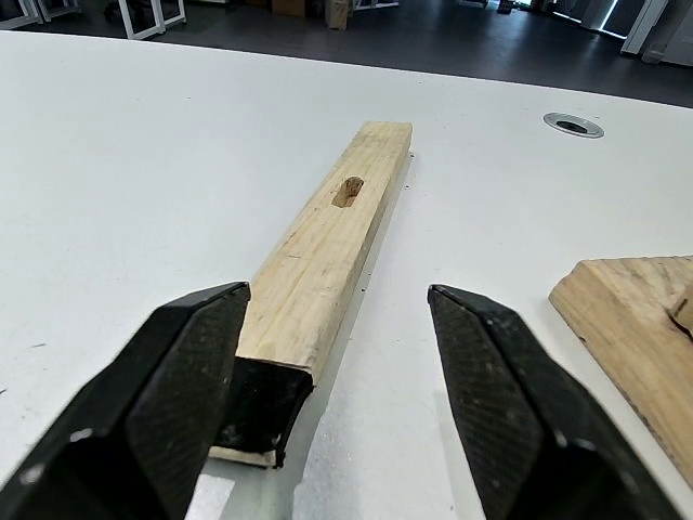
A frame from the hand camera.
What's the camera's distance to the point at (50,163)? Use cm. Format: JSON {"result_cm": 19.7}
Looking at this photo, what's the depth of the point at (559,163)? Use cm. Format: JSON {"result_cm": 26.9}
is the point at (595,217) behind the point at (168,264) depth-wise
Format: JSON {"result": true}
Which is at less depth: the point at (362,142) or the point at (280,124)? Format: JSON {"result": "point at (362,142)"}
What's the range from the camera to the point at (244,314)? Use cm. Format: JSON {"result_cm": 9.5}
